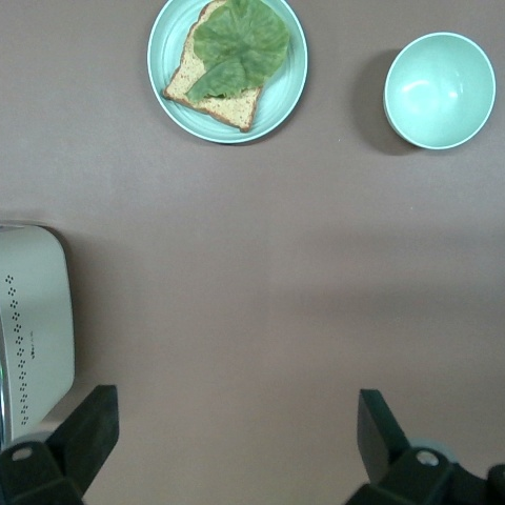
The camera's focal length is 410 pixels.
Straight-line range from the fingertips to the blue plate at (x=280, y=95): 44.7cm.
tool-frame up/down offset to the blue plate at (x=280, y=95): Up 23.7cm.
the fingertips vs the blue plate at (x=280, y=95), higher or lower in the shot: Lower.
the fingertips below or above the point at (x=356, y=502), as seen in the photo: Above.
